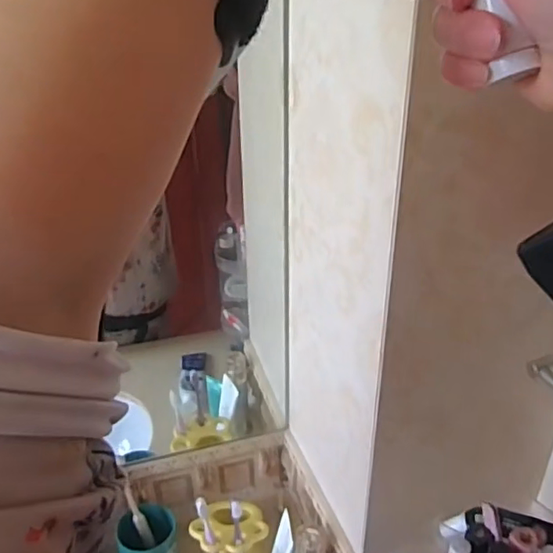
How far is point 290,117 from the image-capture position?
0.66 m

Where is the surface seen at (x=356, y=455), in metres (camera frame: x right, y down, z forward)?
(0.090, 0.201, 0.642)

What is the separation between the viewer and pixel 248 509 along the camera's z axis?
85.2 cm

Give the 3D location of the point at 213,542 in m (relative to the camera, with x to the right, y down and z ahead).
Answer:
(-0.088, 0.372, 0.794)

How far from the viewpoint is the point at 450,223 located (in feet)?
1.64

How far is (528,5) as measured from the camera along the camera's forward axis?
211 mm

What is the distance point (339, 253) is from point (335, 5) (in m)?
0.22

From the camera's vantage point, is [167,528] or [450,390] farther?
[167,528]

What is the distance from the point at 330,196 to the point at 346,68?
0.13 meters

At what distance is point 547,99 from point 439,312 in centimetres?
33.9

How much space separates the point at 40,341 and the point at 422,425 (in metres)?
0.52

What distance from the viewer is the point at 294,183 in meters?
0.69

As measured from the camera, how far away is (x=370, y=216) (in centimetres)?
51.1

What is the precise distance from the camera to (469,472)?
0.65 m

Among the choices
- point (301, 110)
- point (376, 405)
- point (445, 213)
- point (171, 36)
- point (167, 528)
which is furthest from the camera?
point (167, 528)

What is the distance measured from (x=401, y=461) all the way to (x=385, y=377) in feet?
0.42

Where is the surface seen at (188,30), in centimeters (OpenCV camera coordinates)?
(-2.8, -7.9, 19.2)

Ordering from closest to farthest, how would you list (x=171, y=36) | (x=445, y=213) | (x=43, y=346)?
(x=43, y=346) → (x=171, y=36) → (x=445, y=213)

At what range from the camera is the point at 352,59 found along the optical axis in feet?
1.63

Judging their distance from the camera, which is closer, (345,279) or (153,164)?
(153,164)

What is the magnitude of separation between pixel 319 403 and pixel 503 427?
8.75 inches

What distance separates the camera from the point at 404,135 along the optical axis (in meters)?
0.44
